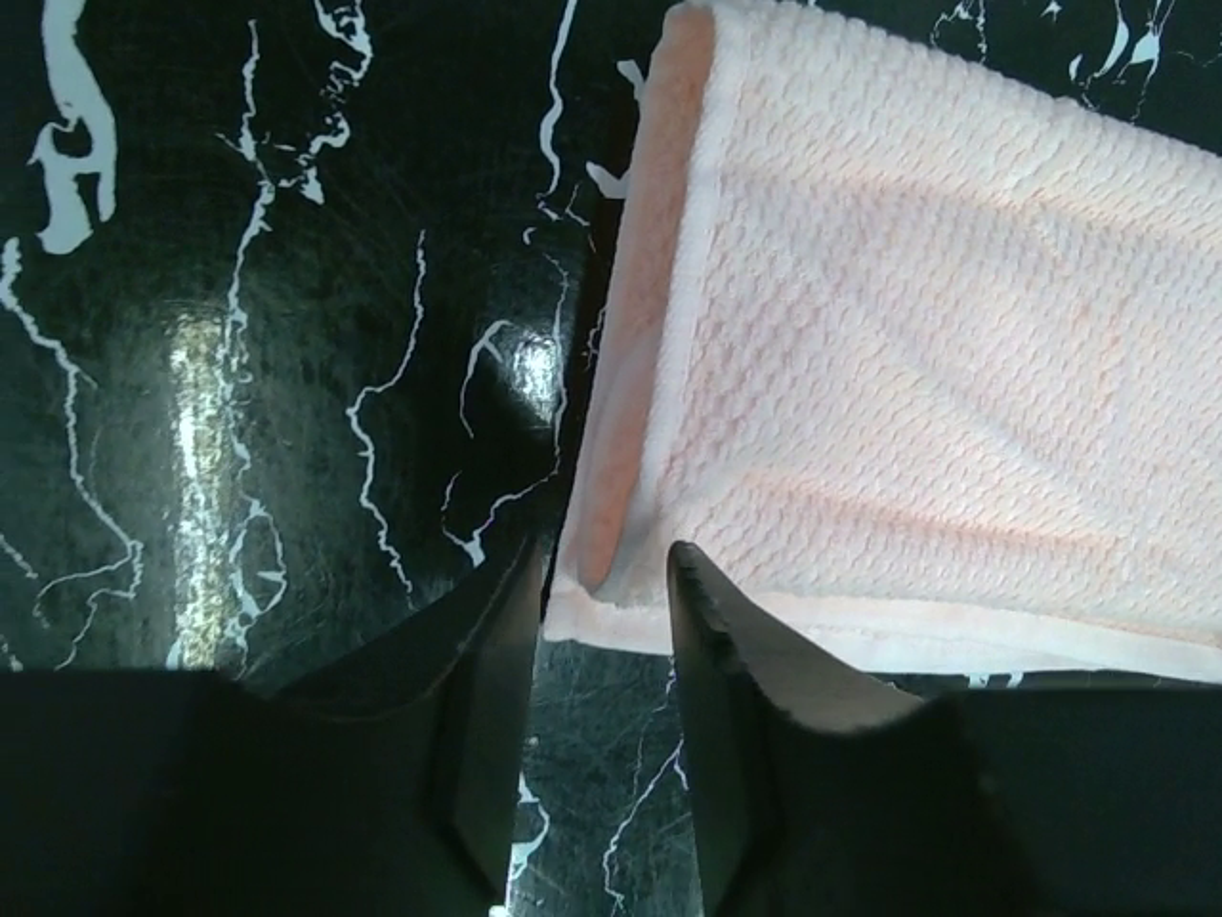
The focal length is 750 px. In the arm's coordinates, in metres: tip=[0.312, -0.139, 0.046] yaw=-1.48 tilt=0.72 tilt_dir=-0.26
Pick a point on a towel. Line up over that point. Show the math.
Towel: at (909, 371)
Where the gripper would land: (592, 549)
Gap right in the picture ≈ 0.072 m
Gap up in the picture ≈ 0.037 m
Picture right, in the arm's axes = (cos(yaw), sin(yaw)) = (cos(-1.48), sin(-1.48)) = (0.091, -0.996)
Picture up, in the arm's axes = (-sin(yaw), cos(yaw)) = (0.996, 0.091)
Move = gap right × picture right + gap up × picture up = 0.072 × (0.091, -0.996) + 0.037 × (0.996, 0.091) = (0.043, -0.068) m
New position = tip + move = (0.312, -0.139) + (0.043, -0.068) = (0.355, -0.207) m
Length of the move = √(0.043² + (-0.068)²) = 0.080 m
Lined up before moving (within 0.02 m)? 0.080 ≥ 0.02, so no
